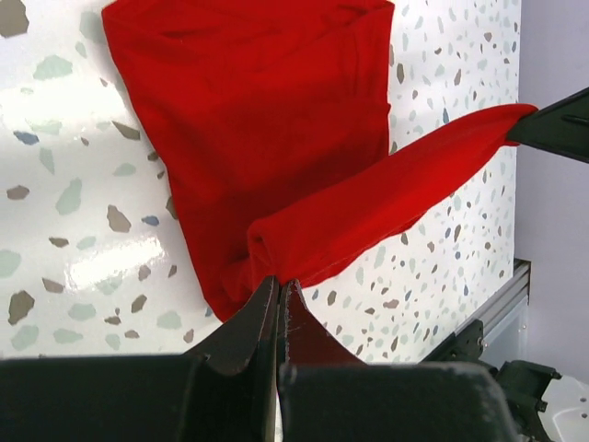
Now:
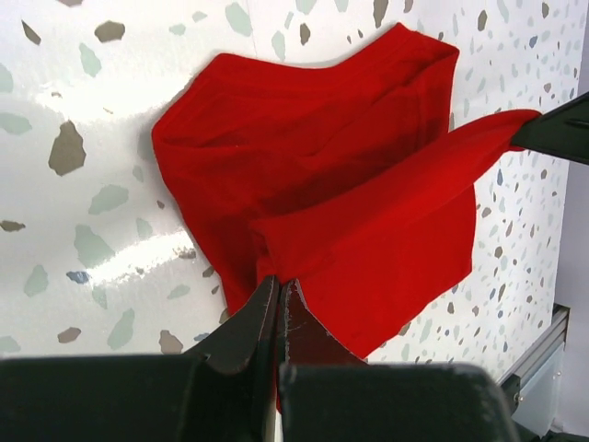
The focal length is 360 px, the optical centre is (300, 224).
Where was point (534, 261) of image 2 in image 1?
[489, 208]
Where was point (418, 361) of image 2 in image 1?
[375, 288]
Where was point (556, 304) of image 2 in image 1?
[516, 258]
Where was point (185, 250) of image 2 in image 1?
[129, 130]
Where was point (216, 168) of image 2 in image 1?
[156, 54]
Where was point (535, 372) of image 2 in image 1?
[499, 321]
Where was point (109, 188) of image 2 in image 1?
[53, 58]
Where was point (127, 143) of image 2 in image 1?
[69, 18]
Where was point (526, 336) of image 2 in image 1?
[488, 283]
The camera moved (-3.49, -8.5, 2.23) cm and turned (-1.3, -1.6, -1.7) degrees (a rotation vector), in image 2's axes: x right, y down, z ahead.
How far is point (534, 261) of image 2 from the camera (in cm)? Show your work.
In image 1: (489, 208)
Lens distortion: small
With the camera's turn undone = (489, 208) rotated by (1.3, 1.6, 1.7) degrees = (503, 205)
Parallax in y = 205 - 261 = -56 px
Pixels from centre = 205 - 224 = -19 px
Depth = (focal length * move down - pixels from centre * move ahead) / parallax = (360 * (-8.5) - (-19) * 2.23) / (-56) = (-3060 - (-42.37)) / (-56) = -3017.63 / (-56) = 53.9 cm
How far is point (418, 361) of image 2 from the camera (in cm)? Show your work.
In image 1: (375, 288)
Lens distortion: small
With the camera's turn undone = (375, 288) rotated by (1.3, 1.6, 1.7) degrees = (383, 282)
Parallax in y = 282 - 361 = -79 px
Pixels from centre = 282 - 224 = 58 px
Depth = (focal length * move down - pixels from centre * move ahead) / parallax = (360 * (-8.5) - 58 * 2.23) / (-79) = (-3060 - 129.34) / (-79) = -3189.34 / (-79) = 40.4 cm
